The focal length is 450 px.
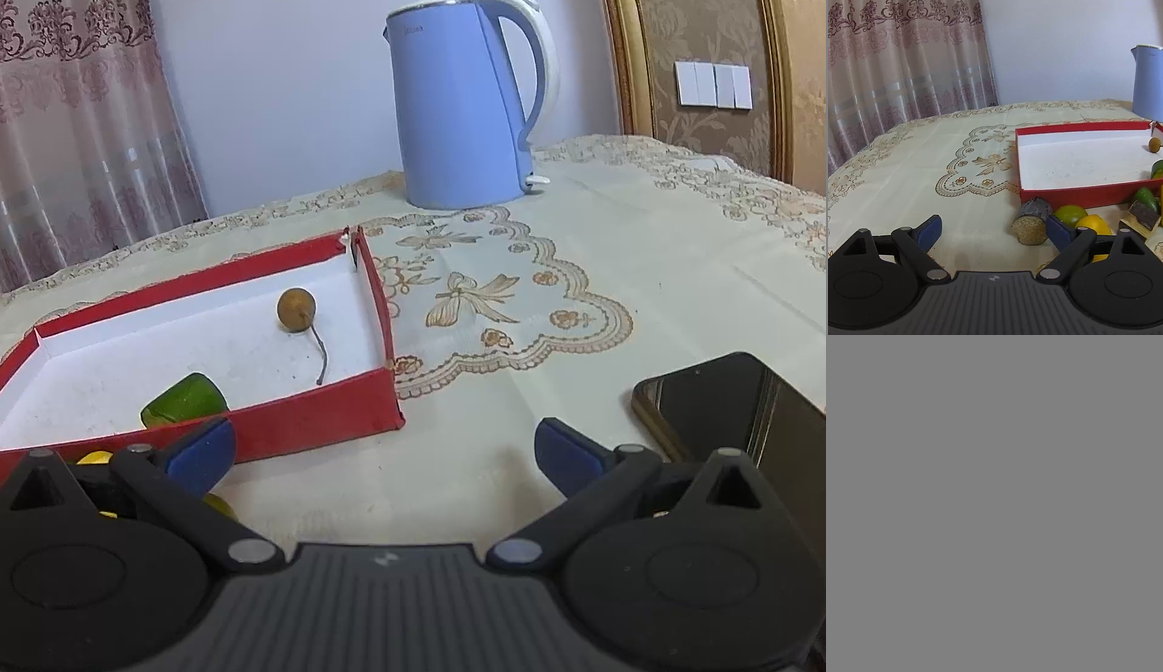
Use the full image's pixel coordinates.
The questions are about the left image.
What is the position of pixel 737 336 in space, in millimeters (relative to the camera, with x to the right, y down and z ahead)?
(183, 3, 208)

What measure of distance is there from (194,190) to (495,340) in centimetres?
133.8

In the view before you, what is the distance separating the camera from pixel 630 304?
25.6cm

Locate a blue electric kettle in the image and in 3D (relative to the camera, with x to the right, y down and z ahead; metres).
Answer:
(459, 105), at (0.050, -0.231, 0.417)

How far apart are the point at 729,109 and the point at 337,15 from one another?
93.6 cm

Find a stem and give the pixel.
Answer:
(323, 351)

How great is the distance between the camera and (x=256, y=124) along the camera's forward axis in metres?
1.130

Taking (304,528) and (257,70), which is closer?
(304,528)

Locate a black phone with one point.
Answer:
(775, 460)

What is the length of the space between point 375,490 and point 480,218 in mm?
316

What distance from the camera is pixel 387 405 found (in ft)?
0.641

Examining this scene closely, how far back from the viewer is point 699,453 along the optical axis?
0.475ft

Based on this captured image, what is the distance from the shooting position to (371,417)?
197 millimetres

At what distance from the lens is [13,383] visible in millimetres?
264

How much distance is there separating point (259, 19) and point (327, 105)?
1.079 feet

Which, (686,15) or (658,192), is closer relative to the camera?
(658,192)

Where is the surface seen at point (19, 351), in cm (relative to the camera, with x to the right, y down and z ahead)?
(-33.7, 2.0, 28.2)

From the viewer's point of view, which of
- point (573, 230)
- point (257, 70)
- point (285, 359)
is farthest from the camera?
point (257, 70)

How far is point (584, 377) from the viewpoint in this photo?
212 mm

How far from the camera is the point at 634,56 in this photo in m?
0.675
